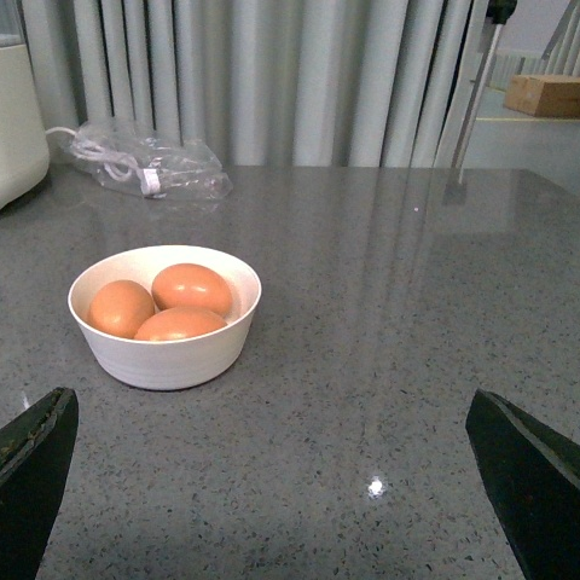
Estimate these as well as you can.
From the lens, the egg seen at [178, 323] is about 27 cm away.
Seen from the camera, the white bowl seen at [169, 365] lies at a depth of 26 cm.
